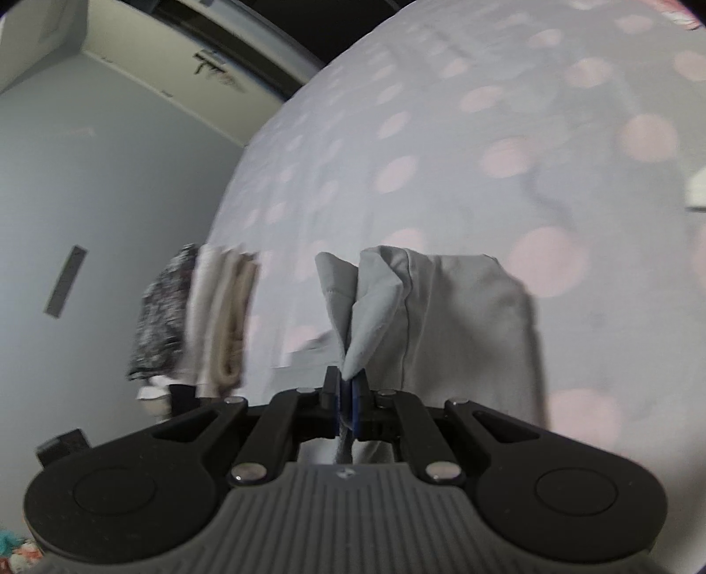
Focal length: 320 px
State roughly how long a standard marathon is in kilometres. A standard marathon is about 42.2 kilometres long.
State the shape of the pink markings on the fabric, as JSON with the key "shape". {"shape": "round"}
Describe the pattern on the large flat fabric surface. It has pale pink round dots on a light grey background.
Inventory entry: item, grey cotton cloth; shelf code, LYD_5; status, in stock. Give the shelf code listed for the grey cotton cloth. LYD_5
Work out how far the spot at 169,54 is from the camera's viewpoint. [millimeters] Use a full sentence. The spot at 169,54 appears at a camera distance of 1535 millimetres.
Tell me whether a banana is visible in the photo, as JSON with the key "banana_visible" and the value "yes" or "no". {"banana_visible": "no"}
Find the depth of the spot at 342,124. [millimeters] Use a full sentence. In this image, the depth of the spot at 342,124 is roughly 702 millimetres.
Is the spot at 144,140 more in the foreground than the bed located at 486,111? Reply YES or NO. NO
